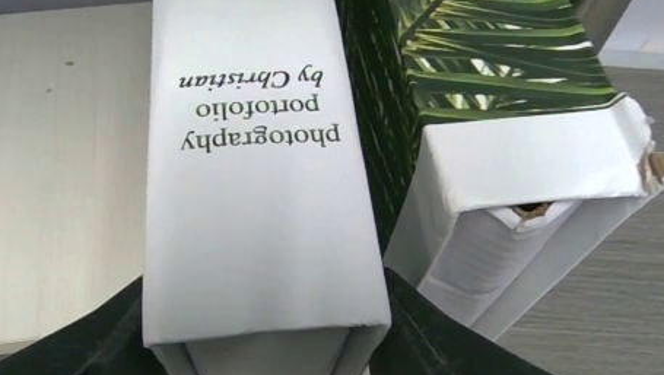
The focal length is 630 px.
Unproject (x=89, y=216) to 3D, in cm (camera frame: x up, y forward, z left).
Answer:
(-1.4, 29.2, 11.6)

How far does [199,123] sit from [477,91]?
0.181 ft

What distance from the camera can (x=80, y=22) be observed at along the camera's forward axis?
0.355 m

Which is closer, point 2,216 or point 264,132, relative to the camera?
point 264,132

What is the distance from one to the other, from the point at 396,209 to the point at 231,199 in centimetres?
4.9

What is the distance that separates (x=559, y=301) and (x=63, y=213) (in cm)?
27.0

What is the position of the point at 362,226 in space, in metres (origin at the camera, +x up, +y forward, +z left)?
(-0.007, 0.109, -0.005)

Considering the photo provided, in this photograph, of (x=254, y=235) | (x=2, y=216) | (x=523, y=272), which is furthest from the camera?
(x=2, y=216)

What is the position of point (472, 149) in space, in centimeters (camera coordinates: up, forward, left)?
(0.7, 12.0, -2.6)

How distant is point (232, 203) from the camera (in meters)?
0.110

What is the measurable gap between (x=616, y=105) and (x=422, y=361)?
0.221 feet

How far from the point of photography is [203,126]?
0.117 m

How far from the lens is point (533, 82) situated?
0.129 metres

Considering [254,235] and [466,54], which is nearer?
[254,235]

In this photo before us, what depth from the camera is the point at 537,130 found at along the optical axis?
123 millimetres

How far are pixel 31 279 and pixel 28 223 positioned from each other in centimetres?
2.9

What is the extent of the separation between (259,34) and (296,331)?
0.063 m

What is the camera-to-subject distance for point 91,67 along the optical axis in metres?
0.338

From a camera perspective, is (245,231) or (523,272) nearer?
(245,231)

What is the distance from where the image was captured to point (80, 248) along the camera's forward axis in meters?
0.284

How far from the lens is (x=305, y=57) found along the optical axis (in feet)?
0.417

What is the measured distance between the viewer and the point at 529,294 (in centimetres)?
16.1

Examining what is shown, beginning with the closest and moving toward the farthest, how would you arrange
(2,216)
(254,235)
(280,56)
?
1. (254,235)
2. (280,56)
3. (2,216)
